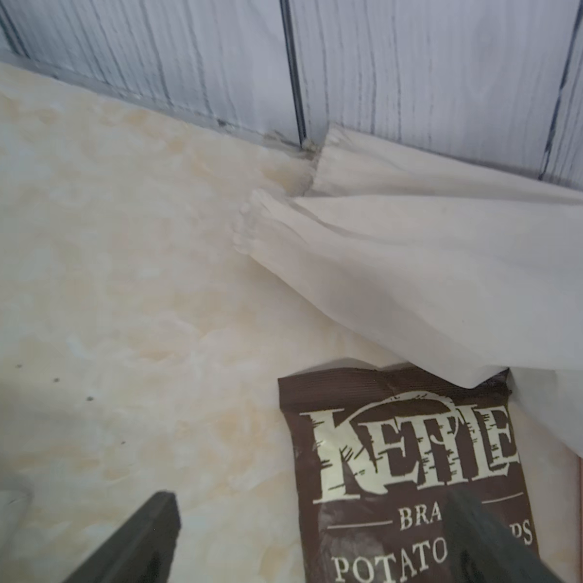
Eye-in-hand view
How far ahead of your fingertips is the brown chip bag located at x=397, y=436, counting only the way the gripper faces?
Options: 9 cm | 13 cm | 6 cm | 4 cm
Answer: 9 cm
Relative to the TCP, is the brown chip bag off to the right?
Options: Yes | No
Answer: Yes
